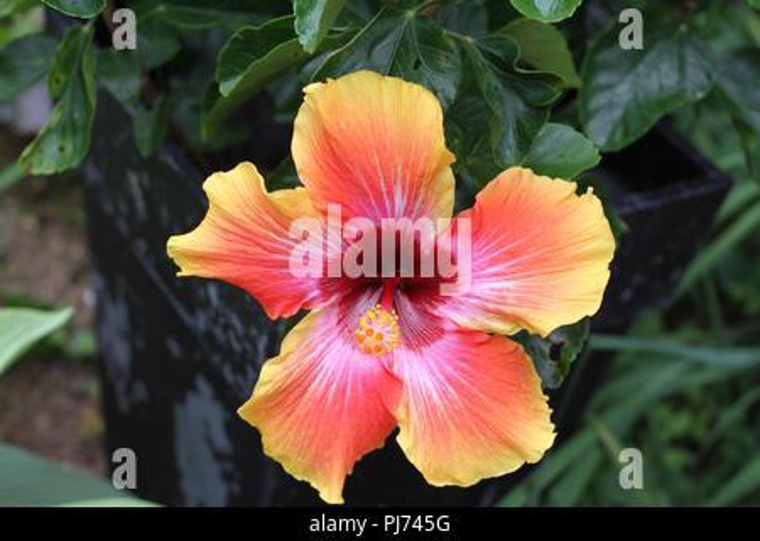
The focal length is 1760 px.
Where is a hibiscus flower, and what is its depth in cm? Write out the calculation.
Pixel: (407, 315)
Edges: (296, 119), (512, 470)
Apparent size = √((512 − 296)² + (470 − 119)²) = 412 px
True size ≈ 12.8 cm
Depth = focal length × true size / apparent size = 1760 × 12.8 / 412 = 54.7 cm
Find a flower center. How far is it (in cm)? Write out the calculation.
Pixel: (379, 325)
Edges: (372, 354), (390, 281)
Apparent size = √((390 − 372)² + (354 − 281)²) = 75 px
True size ≈ 2.4 cm
Depth = focal length × true size / apparent size = 1760 × 2.4 / 75 = 56.3 cm
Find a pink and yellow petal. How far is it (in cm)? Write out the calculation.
Pixel: (321, 404)
Edges: (320, 494), (326, 310)
Apparent size = √((326 − 320)² + (494 − 310)²) = 184 px
True size ≈ 5.8 cm
Depth = focal length × true size / apparent size = 1760 × 5.8 / 184 = 55.5 cm
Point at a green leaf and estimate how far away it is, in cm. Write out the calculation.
Pixel: (66, 109)
Edges: (51, 173), (86, 26)
Apparent size = √((86 − 51)² + (173 − 26)²) = 151 px
True size ≈ 5.5 cm
Depth = focal length × true size / apparent size = 1760 × 5.5 / 151 = 64.1 cm
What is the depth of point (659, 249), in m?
0.72
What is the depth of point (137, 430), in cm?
87.6
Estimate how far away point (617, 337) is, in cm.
82.9
